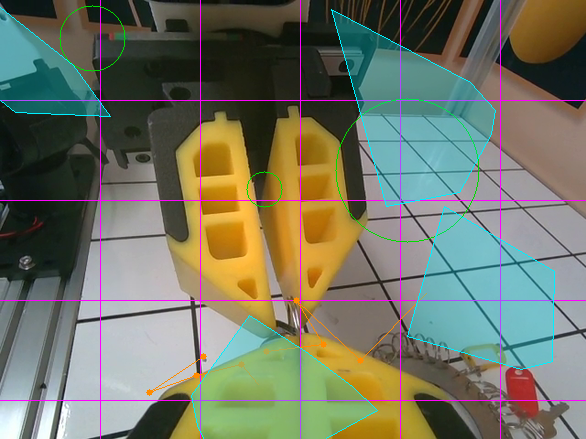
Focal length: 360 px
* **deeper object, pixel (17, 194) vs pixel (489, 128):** Pixel (489, 128)
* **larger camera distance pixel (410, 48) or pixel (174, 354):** Pixel (410, 48)
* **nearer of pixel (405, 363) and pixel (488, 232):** Pixel (405, 363)
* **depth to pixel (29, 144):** 31 cm
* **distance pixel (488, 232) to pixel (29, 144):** 54 cm
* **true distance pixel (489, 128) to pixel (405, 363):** 65 cm
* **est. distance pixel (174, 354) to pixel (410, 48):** 71 cm
